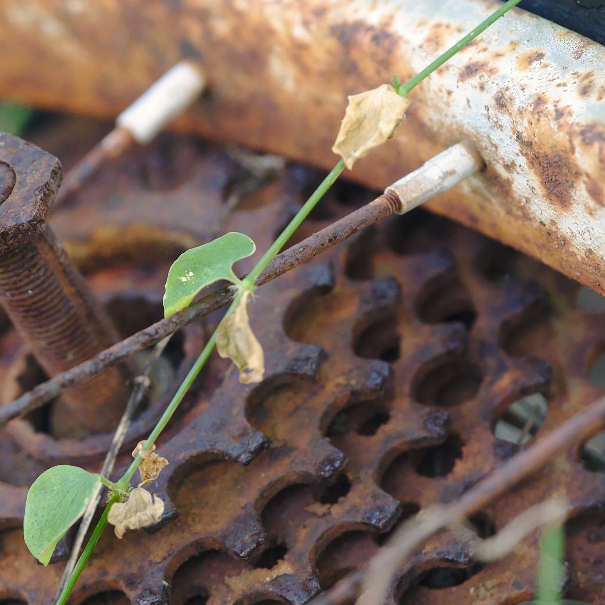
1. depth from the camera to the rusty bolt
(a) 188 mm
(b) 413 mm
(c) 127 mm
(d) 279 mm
a
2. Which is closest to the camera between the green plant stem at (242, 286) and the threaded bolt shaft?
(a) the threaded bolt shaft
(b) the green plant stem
b
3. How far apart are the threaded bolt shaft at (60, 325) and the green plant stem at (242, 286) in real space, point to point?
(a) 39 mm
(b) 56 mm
a
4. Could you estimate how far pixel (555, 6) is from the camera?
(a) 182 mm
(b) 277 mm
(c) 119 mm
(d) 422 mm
a
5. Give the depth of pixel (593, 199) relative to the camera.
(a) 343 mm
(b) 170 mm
b
